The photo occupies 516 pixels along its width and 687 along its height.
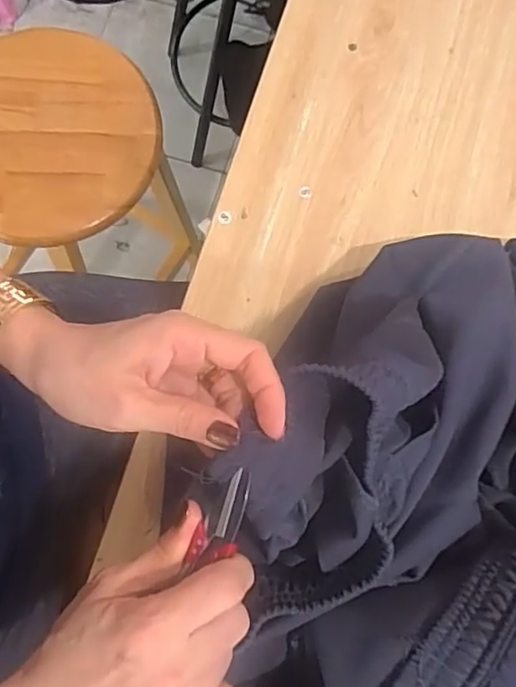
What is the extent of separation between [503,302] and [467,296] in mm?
24

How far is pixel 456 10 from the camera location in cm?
59.6

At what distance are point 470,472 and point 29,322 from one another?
0.292m

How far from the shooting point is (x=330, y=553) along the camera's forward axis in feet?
1.128

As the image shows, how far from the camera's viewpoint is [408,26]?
1.923ft

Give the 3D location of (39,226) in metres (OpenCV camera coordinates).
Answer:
(-0.256, -0.135, 0.661)

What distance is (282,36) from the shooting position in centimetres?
56.9

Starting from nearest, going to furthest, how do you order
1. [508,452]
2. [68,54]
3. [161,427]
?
[161,427]
[508,452]
[68,54]

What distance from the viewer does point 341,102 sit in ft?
1.832

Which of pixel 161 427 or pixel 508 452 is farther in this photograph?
pixel 508 452

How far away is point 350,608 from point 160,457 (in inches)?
6.87

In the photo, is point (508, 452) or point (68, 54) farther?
point (68, 54)

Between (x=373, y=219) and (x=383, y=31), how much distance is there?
0.187 m

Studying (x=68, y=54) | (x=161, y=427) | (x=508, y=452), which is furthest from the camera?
(x=68, y=54)

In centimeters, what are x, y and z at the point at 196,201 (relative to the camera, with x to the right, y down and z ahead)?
(-15.8, -33.9, 142.0)

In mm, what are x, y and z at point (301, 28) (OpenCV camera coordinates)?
(35, -296, 573)

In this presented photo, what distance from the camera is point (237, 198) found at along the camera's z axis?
0.525 meters

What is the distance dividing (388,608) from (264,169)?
0.363m

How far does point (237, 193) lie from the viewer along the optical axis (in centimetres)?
52.6

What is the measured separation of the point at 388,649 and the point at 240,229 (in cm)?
33.6

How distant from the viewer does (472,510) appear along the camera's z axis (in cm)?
39.9

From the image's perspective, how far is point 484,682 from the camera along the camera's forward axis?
0.341 m
